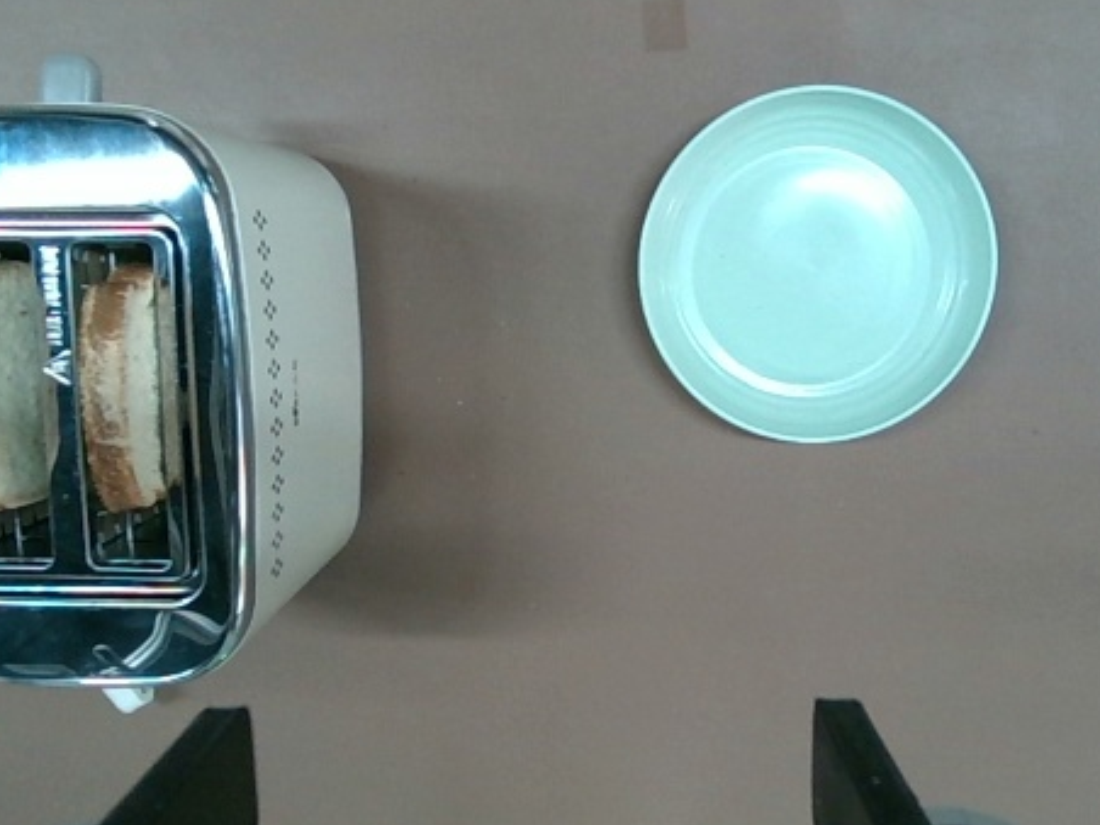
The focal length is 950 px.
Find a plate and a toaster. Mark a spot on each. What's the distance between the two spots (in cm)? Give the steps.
Plate: at (821, 234), depth ≈ 54.0 cm
Toaster: at (64, 590), depth ≈ 40.3 cm
Difference in the image plane ≈ 39.7 cm
Depth difference = 54.0 − 40.3 = 13.7 cm
Total distance = √(difference in the image plane² + depth difference²) = √(39.7² + 13.7²) = 42.0 cm
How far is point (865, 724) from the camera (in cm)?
13.7
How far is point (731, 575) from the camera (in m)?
0.574
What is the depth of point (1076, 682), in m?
0.574
